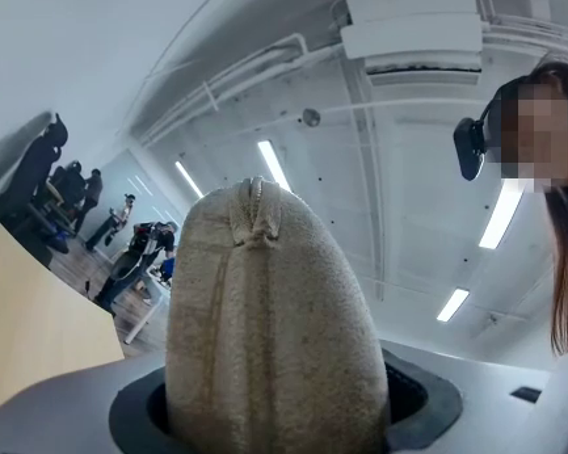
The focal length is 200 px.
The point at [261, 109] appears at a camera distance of 2.96 meters.
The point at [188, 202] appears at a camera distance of 5.44 meters.
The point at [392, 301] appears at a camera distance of 4.25 meters.
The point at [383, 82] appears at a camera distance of 1.30 meters.
